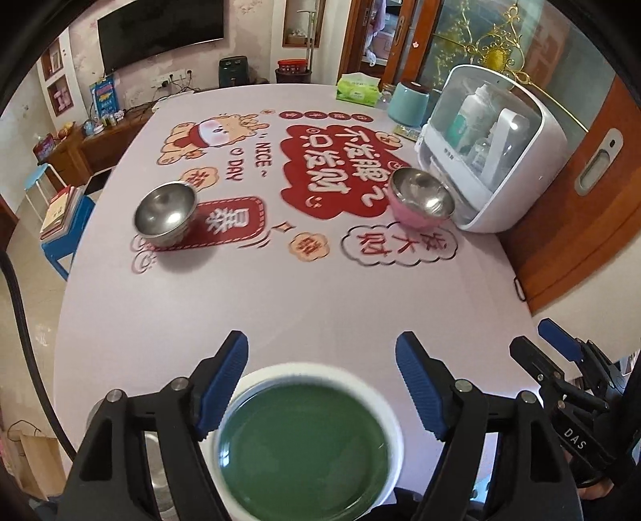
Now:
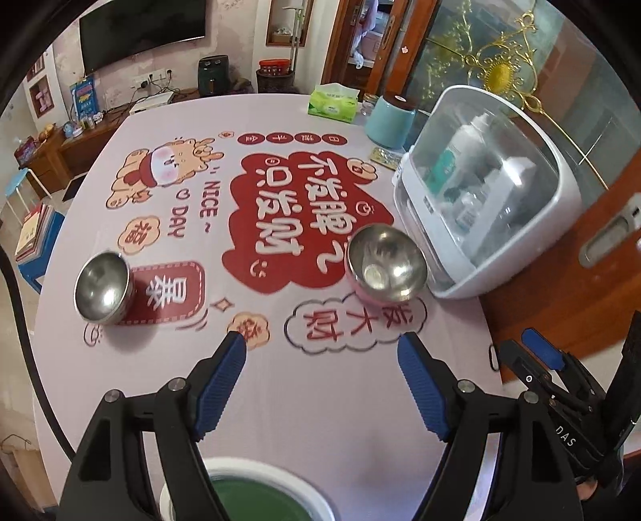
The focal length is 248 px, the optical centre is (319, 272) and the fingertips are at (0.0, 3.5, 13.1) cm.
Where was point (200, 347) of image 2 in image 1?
[263, 261]
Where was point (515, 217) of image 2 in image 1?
[515, 150]
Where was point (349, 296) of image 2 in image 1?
[393, 224]
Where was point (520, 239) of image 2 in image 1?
[520, 163]
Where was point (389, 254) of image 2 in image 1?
[422, 189]
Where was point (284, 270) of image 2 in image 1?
[336, 203]
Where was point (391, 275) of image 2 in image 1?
[425, 207]
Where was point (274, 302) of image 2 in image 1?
[330, 225]
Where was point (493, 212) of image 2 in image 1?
[498, 150]
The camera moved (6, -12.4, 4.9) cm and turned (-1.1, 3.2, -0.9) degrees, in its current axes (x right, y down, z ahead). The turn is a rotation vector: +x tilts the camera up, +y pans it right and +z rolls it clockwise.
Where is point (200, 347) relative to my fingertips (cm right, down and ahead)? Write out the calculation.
Same point in image 1: (263, 261)
Lens distortion: too large to triangulate
Estimated depth: about 29.1 cm
Right of the camera: about -15.8 cm
Down from the camera: about 10.0 cm
Offset = (right, down, depth) - fingertips = (-15.8, 10.0, 29.1) - (0.0, 3.5, 13.1) = (-15.8, 6.5, 16.0) cm
Between the fingers? no
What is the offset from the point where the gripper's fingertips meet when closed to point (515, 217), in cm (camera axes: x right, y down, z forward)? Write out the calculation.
Same point in image 1: (515, 150)
Lens distortion: too large to triangulate
Estimated depth: about 21.3 cm
Right of the camera: about 22.7 cm
Down from the camera: about -6.4 cm
Offset = (right, down, depth) - fingertips = (22.7, -6.4, 21.3) - (0.0, 3.5, 13.1) = (22.7, -9.9, 8.2) cm
Between the fingers? no
